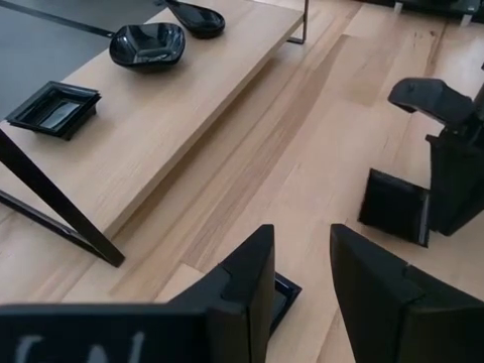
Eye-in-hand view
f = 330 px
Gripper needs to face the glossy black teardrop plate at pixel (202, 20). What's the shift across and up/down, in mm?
Left 105 mm, then up 111 mm
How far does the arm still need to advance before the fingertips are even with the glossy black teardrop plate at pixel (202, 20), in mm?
366 mm
